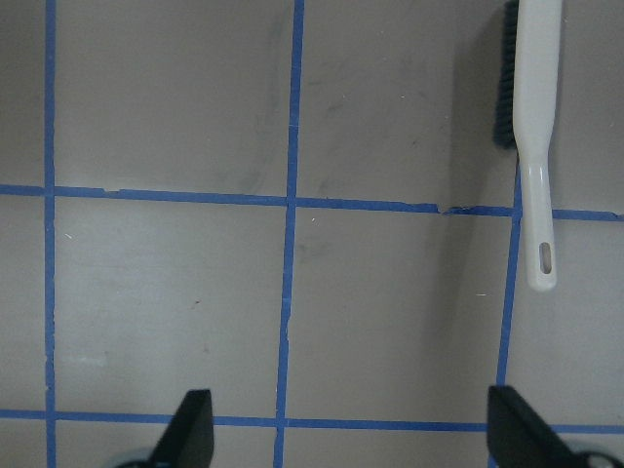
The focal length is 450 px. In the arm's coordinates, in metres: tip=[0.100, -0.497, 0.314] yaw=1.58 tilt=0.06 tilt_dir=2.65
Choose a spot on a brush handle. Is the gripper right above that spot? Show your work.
Brush handle: pixel (538, 15)
Where the gripper would land: (318, 278)
Gap right in the image ≈ 0.201 m
Gap up in the image ≈ 0.242 m
Image right, in the arm's axes = (cos(yaw), sin(yaw)) = (cos(1.58), sin(1.58)) = (-0.009, 1.000)
Image up, in the arm's axes = (-sin(yaw), cos(yaw)) = (-1.000, -0.009)
Move = gap right · image right + gap up · image up = 0.201 · (-0.009, 1.000) + 0.242 · (-1.000, -0.009) = (-0.244, 0.199) m
Target = tip + move = (0.100, -0.497) + (-0.244, 0.199) = (-0.144, -0.298) m
Length of the move = √((-0.244)² + 0.199²) = 0.315 m
Lined up (within 0.02 m)? 0.315 ≥ 0.02, so no
